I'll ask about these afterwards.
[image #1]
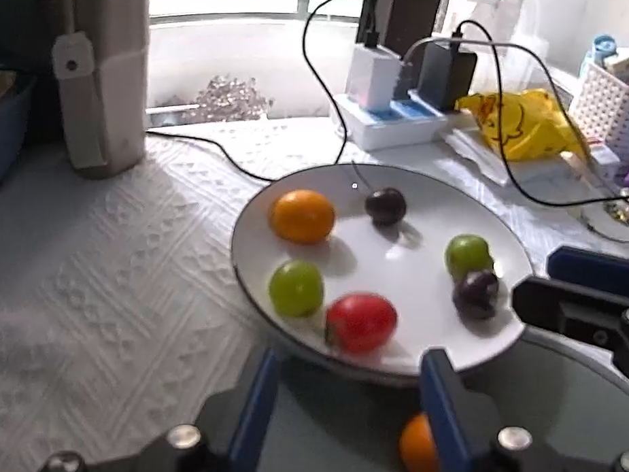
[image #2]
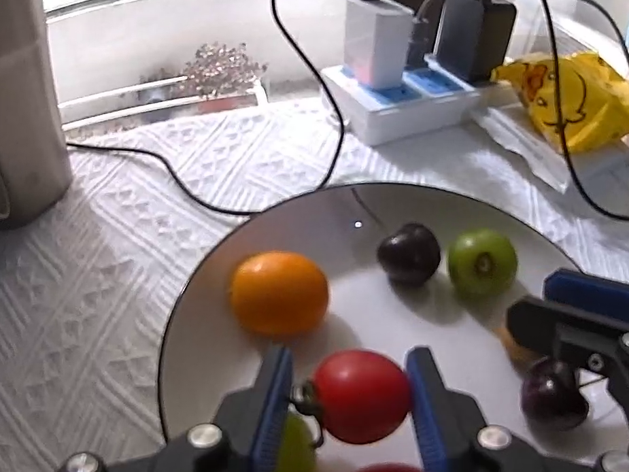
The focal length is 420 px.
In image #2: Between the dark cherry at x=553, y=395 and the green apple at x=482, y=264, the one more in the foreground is the dark cherry.
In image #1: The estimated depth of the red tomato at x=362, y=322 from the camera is 189 mm.
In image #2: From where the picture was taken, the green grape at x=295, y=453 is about 113 mm away.
